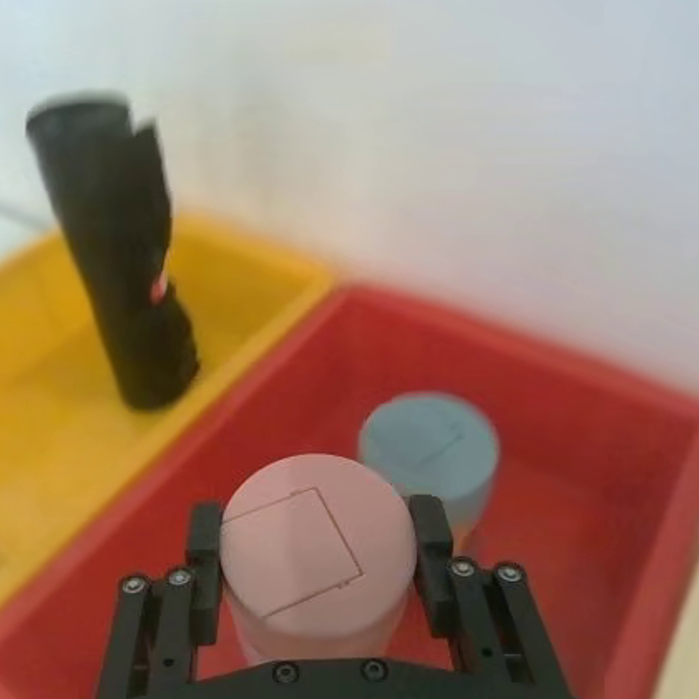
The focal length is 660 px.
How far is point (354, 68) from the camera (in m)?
0.292
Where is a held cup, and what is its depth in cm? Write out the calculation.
Position in the image: (311, 552)
Opposite edges: (221, 560), (415, 551)
Size in pixels = sqrt((415 - 221)**2 + (560 - 551)**2) = 194 px
Physical size ~ 4.6 cm
Depth = focal length * physical size / size in pixels = 660 * 4.6 / 194 = 15.6 cm
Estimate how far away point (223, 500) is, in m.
0.294
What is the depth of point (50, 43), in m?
0.402
